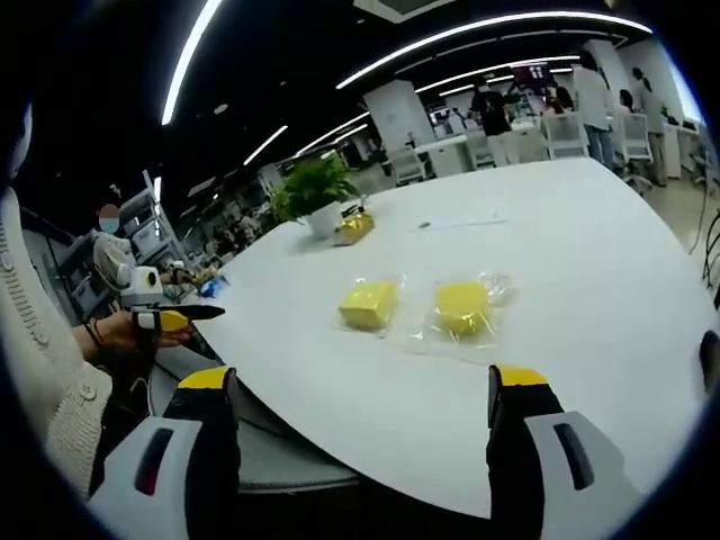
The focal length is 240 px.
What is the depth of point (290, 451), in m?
0.23
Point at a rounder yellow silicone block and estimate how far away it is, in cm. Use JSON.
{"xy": [461, 307], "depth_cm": 29.8}
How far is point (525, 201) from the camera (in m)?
0.54
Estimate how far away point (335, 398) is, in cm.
29.6
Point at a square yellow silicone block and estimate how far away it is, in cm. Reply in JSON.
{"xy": [369, 304], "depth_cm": 39.1}
